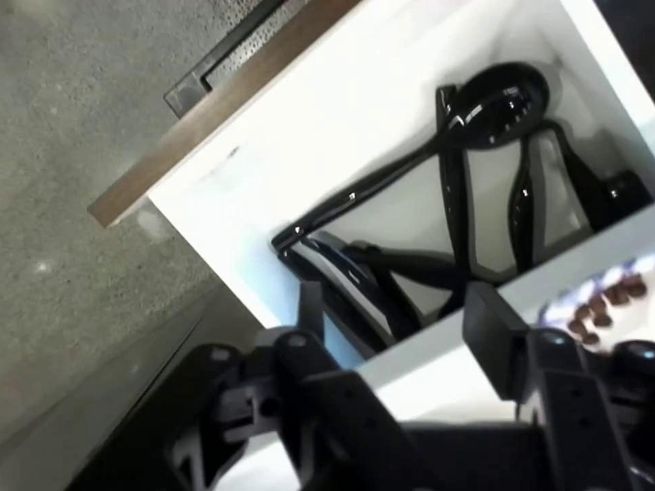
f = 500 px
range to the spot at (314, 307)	0.147m
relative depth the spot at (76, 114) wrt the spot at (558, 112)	0.827m
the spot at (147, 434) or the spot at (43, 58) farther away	the spot at (43, 58)
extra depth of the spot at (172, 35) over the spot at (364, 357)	0.646m
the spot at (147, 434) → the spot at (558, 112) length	0.404m
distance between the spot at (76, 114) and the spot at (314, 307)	1.297m
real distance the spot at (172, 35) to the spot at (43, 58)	0.347m
